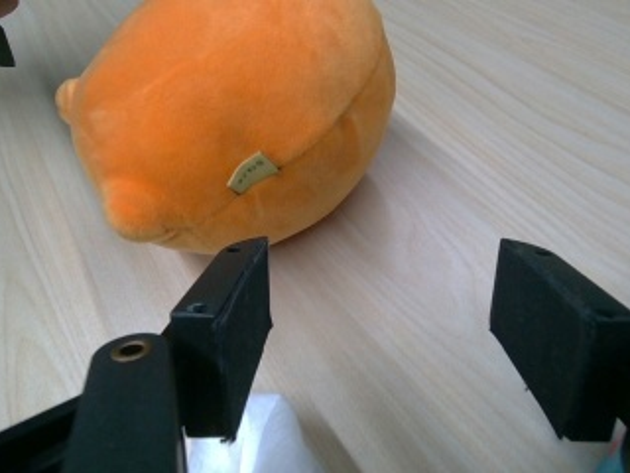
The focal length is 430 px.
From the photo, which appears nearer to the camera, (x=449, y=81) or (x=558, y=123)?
(x=558, y=123)

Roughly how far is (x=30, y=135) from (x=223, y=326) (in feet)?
1.00

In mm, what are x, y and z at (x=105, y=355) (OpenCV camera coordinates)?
(-31, 18, 66)

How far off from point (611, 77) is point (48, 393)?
13.89 inches

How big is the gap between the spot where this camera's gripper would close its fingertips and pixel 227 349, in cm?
5.1

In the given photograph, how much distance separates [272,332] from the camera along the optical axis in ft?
0.64

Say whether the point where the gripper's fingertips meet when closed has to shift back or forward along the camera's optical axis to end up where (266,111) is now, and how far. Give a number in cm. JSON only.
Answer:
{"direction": "forward", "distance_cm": 3.9}

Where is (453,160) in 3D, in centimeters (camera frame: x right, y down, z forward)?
(7.8, -4.3, 23.6)

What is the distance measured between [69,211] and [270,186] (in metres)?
0.16

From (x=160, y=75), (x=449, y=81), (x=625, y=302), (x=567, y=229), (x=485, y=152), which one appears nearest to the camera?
(x=160, y=75)

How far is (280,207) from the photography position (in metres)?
0.17

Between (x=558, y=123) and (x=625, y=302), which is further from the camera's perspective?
(x=558, y=123)

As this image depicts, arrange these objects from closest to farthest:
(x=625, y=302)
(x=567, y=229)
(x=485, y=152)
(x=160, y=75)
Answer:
1. (x=160, y=75)
2. (x=625, y=302)
3. (x=567, y=229)
4. (x=485, y=152)

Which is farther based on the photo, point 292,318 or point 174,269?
point 174,269

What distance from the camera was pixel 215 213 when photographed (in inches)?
6.38

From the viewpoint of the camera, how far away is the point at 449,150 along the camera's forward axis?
9.50 inches

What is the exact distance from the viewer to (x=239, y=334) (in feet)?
0.26

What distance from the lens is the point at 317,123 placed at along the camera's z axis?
15.5cm

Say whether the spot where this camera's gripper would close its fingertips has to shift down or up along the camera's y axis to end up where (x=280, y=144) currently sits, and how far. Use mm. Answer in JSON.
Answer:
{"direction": "up", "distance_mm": 39}

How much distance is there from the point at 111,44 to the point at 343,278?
0.14m

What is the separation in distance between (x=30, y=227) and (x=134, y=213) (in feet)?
0.46

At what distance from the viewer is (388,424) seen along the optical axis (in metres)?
0.16

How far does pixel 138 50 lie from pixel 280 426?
141 mm

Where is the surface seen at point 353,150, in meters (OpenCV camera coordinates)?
(0.016, -0.034, 0.172)

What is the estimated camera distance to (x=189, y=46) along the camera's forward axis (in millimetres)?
150

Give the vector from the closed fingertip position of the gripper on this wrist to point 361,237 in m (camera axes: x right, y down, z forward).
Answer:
(0.008, -0.006, 0.104)

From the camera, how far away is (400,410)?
0.17 metres
